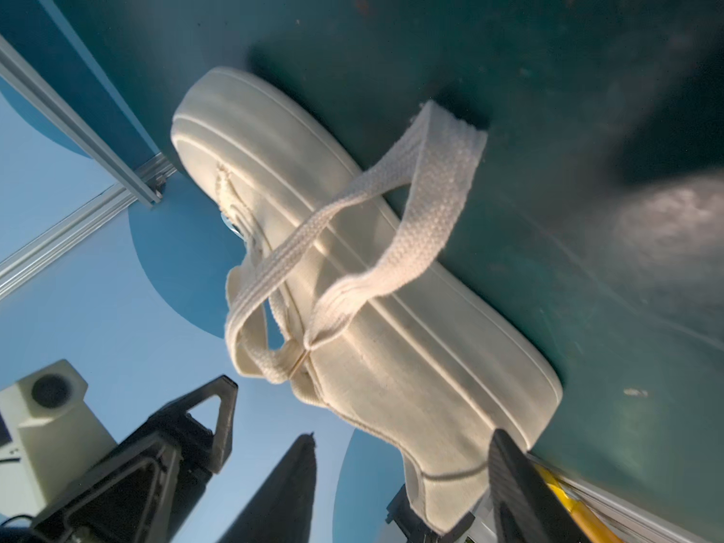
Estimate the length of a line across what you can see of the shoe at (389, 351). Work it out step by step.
True span ≈ 19.1 cm
Opposite edges: (322, 127), (443, 532)
Apparent span = sqrt((443 - 322)^2 + (532 - 127)^2) = 423 px
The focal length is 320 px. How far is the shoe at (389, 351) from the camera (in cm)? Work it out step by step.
Distance from the camera = focal length * true span / apparent span = 320 * 19.1 / 423 = 14.4 cm
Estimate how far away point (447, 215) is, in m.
0.09
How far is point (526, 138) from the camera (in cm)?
8.7
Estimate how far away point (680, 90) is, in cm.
5.9
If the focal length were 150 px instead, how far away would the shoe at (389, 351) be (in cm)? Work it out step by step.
Distance from the camera = focal length * true span / apparent span = 150 * 19.1 / 423 = 6.8 cm
